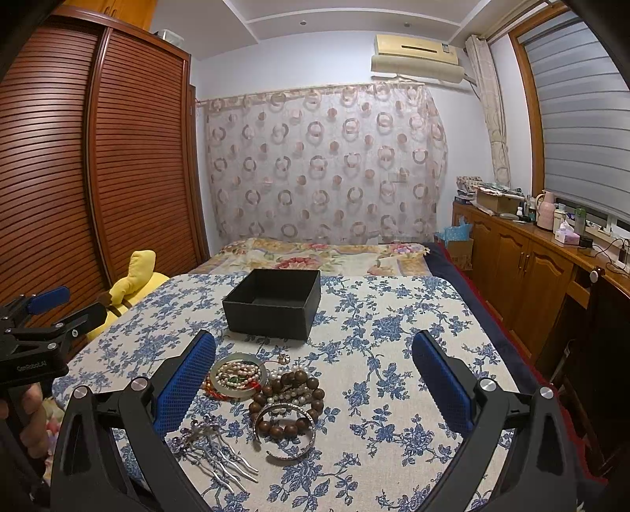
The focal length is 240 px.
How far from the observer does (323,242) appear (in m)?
2.34

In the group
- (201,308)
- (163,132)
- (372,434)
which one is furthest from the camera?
(163,132)

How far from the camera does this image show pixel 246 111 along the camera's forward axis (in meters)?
1.93

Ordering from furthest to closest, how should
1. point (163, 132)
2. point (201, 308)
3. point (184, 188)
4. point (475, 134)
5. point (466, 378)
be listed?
1. point (475, 134)
2. point (184, 188)
3. point (163, 132)
4. point (201, 308)
5. point (466, 378)

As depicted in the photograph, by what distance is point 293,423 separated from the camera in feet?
0.69

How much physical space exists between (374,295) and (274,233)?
201.3 centimetres

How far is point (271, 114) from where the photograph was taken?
1.93m

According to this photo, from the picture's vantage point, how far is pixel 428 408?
0.680 ft

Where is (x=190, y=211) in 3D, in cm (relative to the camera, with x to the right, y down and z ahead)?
(-76.8, -33.9, 134.6)

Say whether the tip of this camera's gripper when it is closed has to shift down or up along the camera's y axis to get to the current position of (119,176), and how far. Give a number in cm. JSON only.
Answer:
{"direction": "up", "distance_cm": 42.5}

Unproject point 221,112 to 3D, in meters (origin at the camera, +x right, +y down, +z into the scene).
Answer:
(-0.928, -1.534, 1.945)

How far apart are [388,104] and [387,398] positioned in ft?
7.56

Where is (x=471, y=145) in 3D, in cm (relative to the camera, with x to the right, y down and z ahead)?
(153.0, -116.6, 178.1)

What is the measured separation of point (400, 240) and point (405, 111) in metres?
1.25

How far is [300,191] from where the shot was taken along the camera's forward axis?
218.2 centimetres

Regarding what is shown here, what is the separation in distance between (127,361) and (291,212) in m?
2.10

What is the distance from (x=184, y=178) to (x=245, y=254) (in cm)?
62.1

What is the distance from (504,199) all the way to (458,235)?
0.52 metres

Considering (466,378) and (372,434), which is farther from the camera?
(372,434)

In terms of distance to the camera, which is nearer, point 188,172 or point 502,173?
point 188,172

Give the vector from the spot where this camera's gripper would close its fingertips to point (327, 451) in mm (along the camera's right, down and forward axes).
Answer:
(12, 137, 48)

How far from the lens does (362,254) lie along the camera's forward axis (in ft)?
4.72

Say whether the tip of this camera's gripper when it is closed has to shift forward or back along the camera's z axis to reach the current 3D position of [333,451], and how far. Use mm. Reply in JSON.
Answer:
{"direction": "forward", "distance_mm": 48}

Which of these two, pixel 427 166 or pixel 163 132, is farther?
pixel 427 166

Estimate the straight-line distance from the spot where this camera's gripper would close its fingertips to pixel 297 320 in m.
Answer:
0.20

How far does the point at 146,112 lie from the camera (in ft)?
2.65

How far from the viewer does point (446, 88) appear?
5.261 ft
